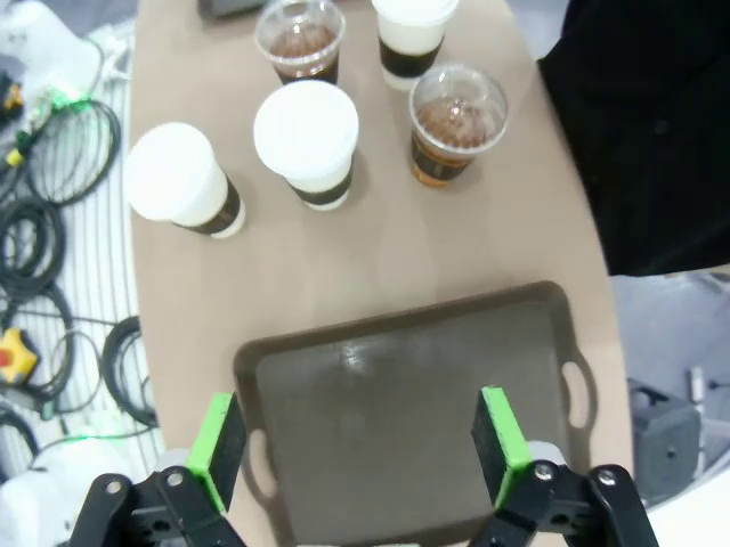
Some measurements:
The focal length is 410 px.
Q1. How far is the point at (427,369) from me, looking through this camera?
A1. Approx. 0.460 m

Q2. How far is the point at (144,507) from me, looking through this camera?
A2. Approx. 0.081 m

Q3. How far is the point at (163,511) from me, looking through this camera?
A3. Approx. 0.081 m

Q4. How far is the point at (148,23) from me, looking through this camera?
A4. Approx. 0.517 m

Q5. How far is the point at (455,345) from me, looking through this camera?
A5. Approx. 0.462 m

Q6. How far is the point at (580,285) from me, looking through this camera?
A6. Approx. 0.474 m

